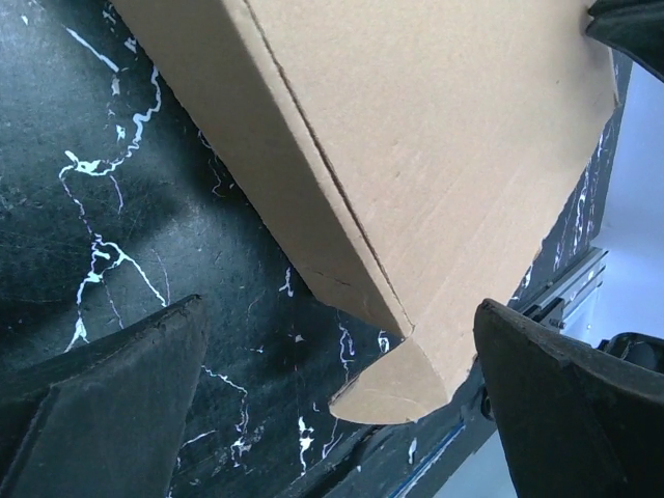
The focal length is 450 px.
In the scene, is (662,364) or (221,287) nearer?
(221,287)

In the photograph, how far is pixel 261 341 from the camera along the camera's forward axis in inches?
8.83

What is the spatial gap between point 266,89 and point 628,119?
0.681 meters

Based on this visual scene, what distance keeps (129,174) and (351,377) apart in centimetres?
18.7

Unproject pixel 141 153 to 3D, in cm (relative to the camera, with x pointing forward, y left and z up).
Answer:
(16.1, 6.8, 3.4)

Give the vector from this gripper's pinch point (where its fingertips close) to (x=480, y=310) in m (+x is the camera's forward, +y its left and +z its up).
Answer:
(-0.006, -0.045, -0.001)

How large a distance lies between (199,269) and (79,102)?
7.6 centimetres

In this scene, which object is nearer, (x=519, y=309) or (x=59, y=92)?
(x=59, y=92)

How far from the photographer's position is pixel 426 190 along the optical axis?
0.184 m

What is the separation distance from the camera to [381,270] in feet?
0.577

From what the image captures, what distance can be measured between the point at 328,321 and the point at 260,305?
0.171 feet

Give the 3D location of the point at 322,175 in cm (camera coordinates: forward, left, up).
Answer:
(14.4, 0.3, 2.3)

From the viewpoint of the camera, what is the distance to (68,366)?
3.46 inches

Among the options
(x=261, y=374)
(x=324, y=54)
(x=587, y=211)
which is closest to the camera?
(x=324, y=54)

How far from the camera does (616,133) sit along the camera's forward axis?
23.97 inches

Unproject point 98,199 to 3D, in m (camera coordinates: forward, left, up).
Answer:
(0.155, 0.080, 0.017)

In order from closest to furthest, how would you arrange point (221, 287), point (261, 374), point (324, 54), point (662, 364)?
1. point (324, 54)
2. point (221, 287)
3. point (261, 374)
4. point (662, 364)

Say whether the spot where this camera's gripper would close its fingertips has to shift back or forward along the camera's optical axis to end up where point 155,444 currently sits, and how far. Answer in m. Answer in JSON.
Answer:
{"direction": "back", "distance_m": 0.039}

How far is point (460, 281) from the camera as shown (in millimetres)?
221

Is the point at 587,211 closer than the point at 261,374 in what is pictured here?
No

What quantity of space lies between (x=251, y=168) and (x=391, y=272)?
67 mm

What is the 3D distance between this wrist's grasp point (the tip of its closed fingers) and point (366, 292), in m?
0.038

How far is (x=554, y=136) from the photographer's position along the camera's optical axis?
10.77 inches

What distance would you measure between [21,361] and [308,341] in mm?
135

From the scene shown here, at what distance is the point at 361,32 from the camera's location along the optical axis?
14.1 centimetres

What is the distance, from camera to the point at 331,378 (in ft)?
0.895

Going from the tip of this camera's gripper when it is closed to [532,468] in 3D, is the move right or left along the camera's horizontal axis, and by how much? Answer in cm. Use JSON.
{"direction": "right", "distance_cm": 4.4}
